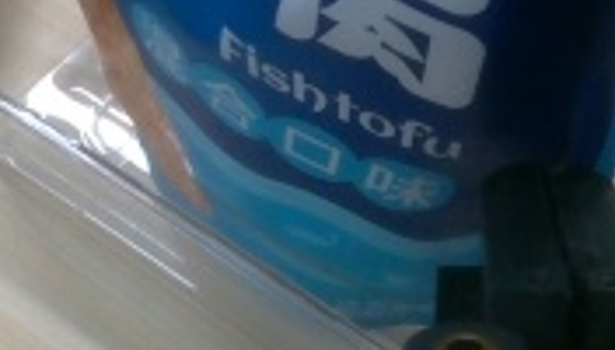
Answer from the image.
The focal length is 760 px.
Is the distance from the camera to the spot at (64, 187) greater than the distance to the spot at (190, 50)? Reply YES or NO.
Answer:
YES.
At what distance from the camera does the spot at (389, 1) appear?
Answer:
10.5 centimetres.
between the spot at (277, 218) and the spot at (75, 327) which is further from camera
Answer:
The spot at (75, 327).
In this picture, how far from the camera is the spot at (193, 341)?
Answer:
21.5 centimetres.
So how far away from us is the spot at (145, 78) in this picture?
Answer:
15.3 centimetres.
